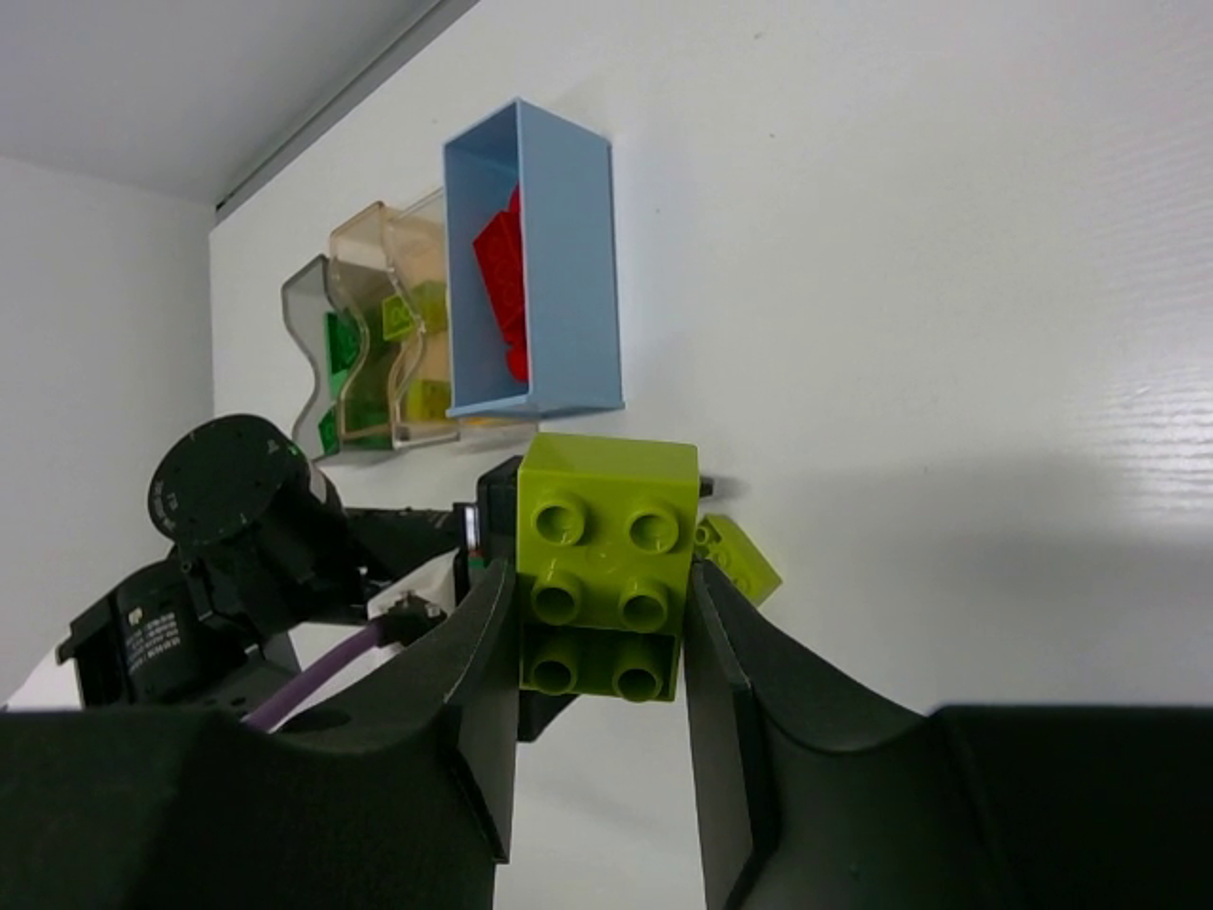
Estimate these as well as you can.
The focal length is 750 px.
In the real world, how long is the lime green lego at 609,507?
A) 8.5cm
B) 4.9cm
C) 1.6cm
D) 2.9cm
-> B
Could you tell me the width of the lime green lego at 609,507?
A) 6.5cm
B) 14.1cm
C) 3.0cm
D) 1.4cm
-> C
